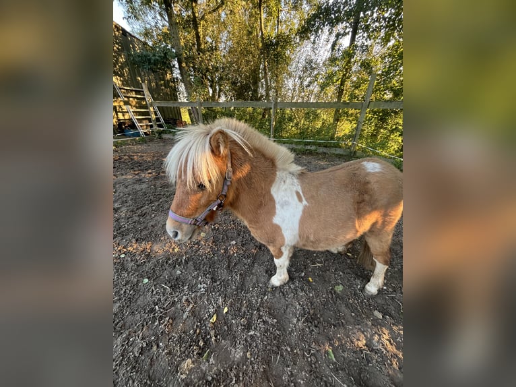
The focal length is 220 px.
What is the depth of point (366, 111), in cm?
343.7
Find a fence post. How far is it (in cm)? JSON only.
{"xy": [363, 112], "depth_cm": 344.2}
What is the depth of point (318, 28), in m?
3.84
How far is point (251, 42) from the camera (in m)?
4.38
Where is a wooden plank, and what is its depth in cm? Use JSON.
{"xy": [283, 104], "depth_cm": 385.0}
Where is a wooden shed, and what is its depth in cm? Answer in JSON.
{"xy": [139, 75], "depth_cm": 517.6}
